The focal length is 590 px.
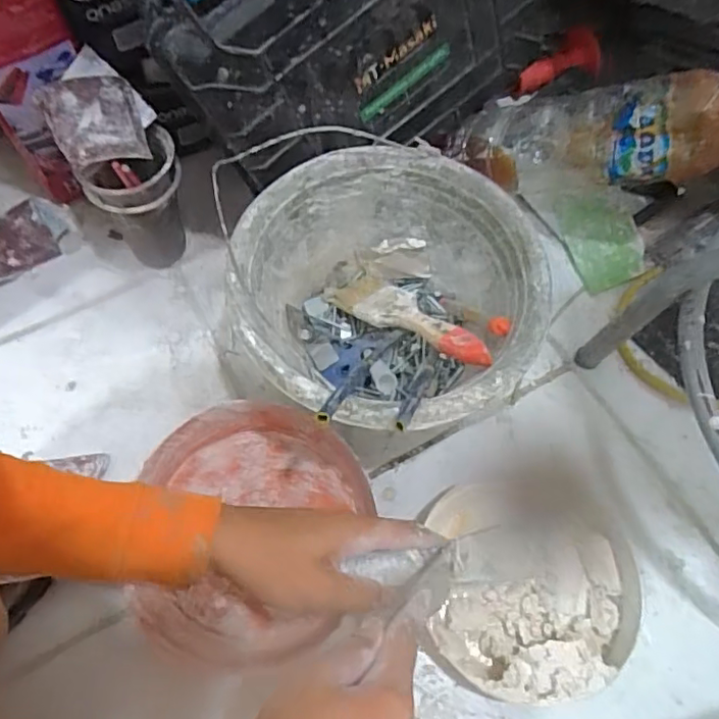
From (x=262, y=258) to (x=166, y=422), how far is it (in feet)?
0.649

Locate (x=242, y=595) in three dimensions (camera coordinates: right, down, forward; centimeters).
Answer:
(-10.1, 20.1, 50.4)

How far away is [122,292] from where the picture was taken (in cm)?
62.4

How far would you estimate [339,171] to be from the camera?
1.704 ft

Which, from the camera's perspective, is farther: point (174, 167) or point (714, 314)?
point (714, 314)

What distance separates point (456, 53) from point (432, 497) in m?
0.406

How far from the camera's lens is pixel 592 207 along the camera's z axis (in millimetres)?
670

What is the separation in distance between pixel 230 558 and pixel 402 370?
0.865 feet

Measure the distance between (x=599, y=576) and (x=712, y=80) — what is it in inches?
16.71

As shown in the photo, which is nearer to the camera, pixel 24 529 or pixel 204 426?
pixel 24 529

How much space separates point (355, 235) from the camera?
0.577 meters

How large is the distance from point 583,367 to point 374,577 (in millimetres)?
328

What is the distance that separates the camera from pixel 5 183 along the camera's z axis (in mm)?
676

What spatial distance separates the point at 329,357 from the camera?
0.585m

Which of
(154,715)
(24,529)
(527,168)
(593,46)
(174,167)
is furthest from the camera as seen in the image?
(593,46)

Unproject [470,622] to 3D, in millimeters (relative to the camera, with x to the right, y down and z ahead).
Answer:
(90, 216, 498)

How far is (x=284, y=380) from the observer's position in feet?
1.403

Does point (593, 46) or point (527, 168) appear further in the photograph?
point (593, 46)

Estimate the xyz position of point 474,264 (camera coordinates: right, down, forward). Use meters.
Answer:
(0.104, -0.088, 0.554)

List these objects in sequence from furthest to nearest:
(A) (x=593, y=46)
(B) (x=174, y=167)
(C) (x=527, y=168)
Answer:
1. (A) (x=593, y=46)
2. (C) (x=527, y=168)
3. (B) (x=174, y=167)

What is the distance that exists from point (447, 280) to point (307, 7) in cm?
26.7

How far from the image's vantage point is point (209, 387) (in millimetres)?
583

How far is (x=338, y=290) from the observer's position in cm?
60.5
